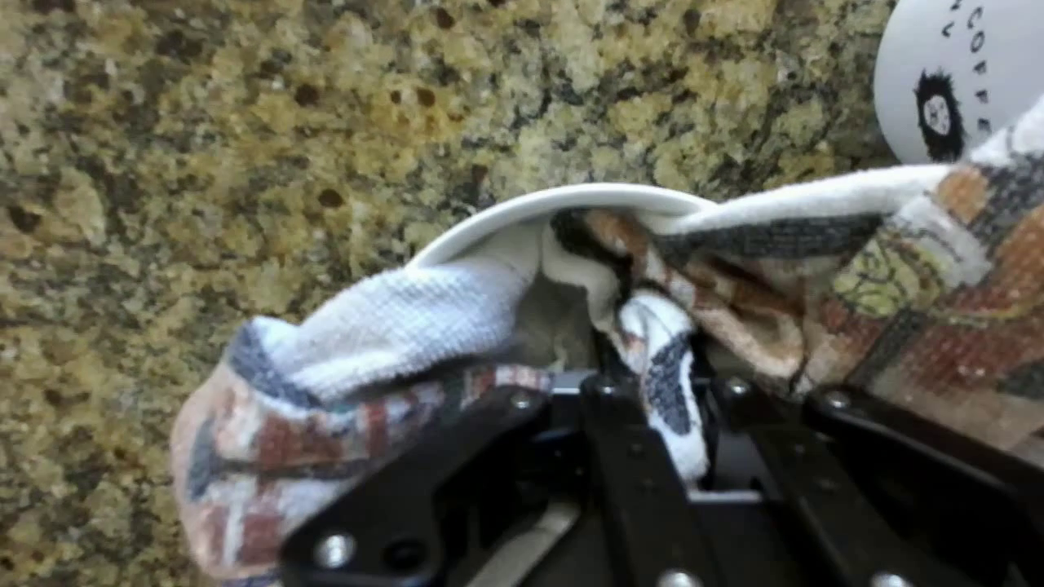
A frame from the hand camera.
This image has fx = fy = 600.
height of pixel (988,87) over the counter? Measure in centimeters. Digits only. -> 6.0
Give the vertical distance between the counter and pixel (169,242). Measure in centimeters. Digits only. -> 0.0
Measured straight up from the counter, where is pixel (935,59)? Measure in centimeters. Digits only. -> 3.8
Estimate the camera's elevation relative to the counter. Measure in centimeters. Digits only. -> 19.1
